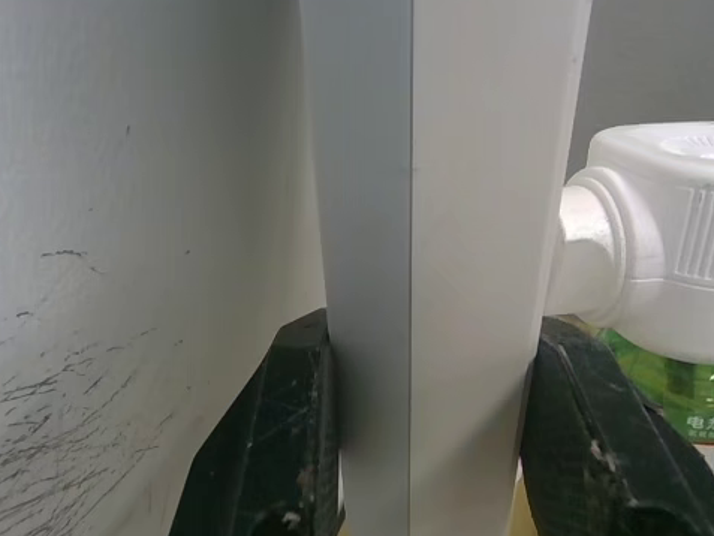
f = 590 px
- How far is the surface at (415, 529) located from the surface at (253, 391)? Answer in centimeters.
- 3.9 centimeters
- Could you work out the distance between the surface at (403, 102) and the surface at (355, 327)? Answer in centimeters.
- 2.9 centimeters
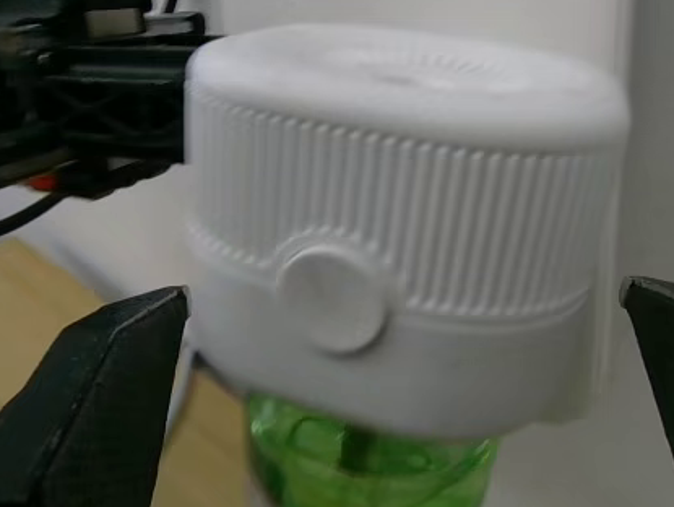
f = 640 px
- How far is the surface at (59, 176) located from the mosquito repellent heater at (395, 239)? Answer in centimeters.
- 12.0 centimeters
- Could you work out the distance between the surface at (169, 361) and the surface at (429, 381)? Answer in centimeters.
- 3.6 centimeters
